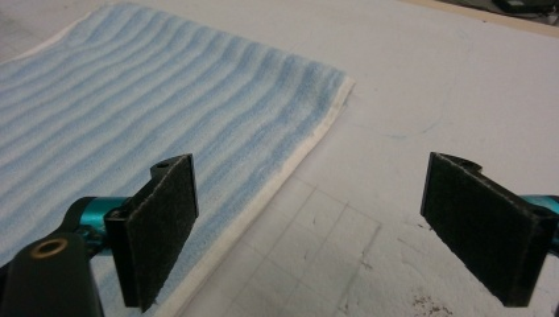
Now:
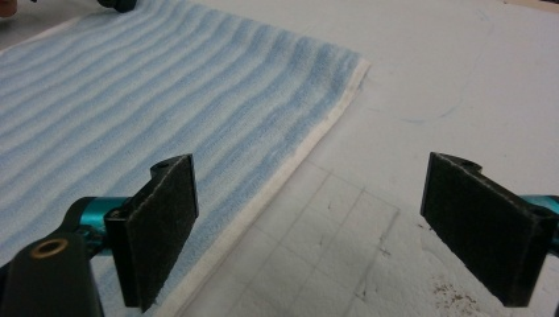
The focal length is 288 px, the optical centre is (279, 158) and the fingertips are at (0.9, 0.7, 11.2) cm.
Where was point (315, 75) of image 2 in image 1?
[302, 92]
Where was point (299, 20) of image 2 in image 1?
[287, 38]
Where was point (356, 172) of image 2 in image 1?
[340, 187]
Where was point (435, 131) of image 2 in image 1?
[417, 146]
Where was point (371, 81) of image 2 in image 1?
[355, 97]
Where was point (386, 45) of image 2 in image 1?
[370, 63]
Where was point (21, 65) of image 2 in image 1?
[13, 81]
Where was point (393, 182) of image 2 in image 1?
[376, 197]
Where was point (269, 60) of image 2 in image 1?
[258, 77]
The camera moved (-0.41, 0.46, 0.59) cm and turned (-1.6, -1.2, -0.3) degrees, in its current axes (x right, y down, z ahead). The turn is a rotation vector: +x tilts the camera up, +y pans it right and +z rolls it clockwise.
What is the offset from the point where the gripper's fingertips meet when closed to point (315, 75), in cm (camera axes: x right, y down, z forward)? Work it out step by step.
In image 1: (302, 92)
Lens distortion: small
With the camera's turn undone = (302, 92) rotated by (1.6, 1.2, 0.3) degrees = (309, 83)
Parallax in y = 83 - 75 = 8 px, too small to triangulate
Depth by eye ≈ 21.2 cm
Right of the camera = (x - centre x) · depth / focal length = (315 - 279) · 21.2 / 288 = 2.6 cm
Down from the camera = (y - centre y) · depth / focal length = (75 - 158) · 21.2 / 288 = -6.1 cm
From the fingertips = (right, down, depth) - fingertips = (2.6, -6.1, 21.2) - (0.9, 0.7, 11.2) = (1.7, -6.8, 10.0) cm
Is that point where the fingertips would close? no
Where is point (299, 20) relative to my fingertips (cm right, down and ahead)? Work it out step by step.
In image 1: (287, 38)
Lens distortion: small
With the camera's turn undone = (287, 38) rotated by (1.6, 1.2, 0.3) degrees = (294, 28)
Parallax in y = 28 - 20 = 8 px, too small to triangulate
Depth by eye ≈ 26.2 cm
Right of the camera = (x - centre x) · depth / focal length = (299 - 279) · 26.2 / 288 = 1.8 cm
Down from the camera = (y - centre y) · depth / focal length = (20 - 158) · 26.2 / 288 = -12.6 cm
From the fingertips = (right, down, depth) - fingertips = (1.8, -12.6, 26.2) - (0.9, 0.7, 11.2) = (0.9, -13.3, 15.0) cm
Is that point where the fingertips would close? no
